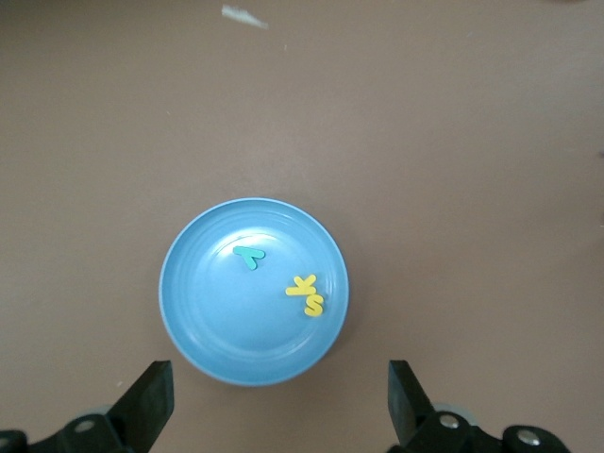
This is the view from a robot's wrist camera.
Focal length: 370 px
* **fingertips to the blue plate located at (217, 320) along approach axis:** 9.0 in.
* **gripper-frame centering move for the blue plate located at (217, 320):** Left 3.4 in / down 2.2 in.
